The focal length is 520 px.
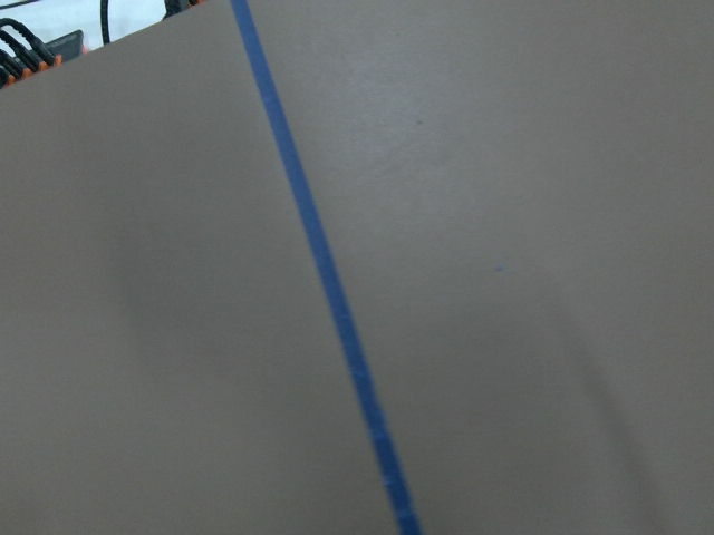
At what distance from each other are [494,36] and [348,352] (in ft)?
0.66

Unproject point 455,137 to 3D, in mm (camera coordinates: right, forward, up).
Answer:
(54, 288, 72)

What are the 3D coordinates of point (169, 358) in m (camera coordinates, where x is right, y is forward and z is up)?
(-0.103, 0.280, -0.050)

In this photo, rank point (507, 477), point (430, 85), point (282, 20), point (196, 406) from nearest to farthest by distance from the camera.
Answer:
1. point (507, 477)
2. point (196, 406)
3. point (430, 85)
4. point (282, 20)

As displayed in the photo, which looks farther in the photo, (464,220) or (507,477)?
(464,220)

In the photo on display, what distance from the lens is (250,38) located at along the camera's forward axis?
32.2 centimetres

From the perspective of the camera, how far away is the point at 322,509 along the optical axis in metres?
0.25

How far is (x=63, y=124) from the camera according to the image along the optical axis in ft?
1.07

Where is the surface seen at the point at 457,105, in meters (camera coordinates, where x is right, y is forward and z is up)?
(0.056, 0.292, 0.091)

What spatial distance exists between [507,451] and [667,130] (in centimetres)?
18.7

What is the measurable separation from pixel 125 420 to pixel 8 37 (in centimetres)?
32.8

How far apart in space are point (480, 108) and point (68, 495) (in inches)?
11.93

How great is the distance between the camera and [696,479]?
23.3 cm

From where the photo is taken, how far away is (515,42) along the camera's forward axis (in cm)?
29.6

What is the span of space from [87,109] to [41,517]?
0.24 metres

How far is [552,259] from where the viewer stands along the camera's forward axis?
0.869 ft

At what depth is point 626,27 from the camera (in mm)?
289

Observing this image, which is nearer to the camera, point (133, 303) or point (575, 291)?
point (575, 291)

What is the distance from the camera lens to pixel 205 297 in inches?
11.25

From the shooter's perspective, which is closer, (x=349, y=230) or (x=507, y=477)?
(x=507, y=477)

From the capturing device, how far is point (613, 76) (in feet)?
0.93

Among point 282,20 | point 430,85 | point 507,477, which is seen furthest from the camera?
point 282,20

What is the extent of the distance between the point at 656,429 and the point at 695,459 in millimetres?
20
